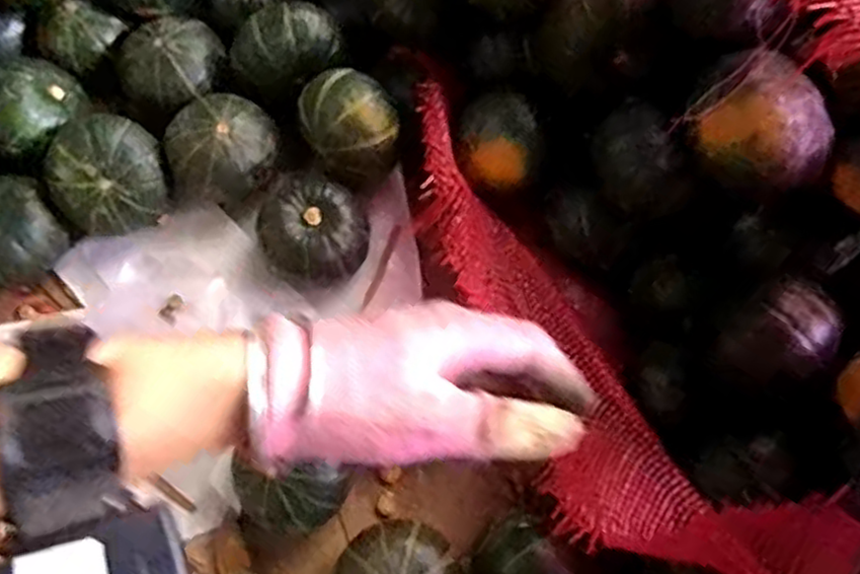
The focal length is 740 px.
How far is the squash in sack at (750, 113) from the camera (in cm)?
48.5
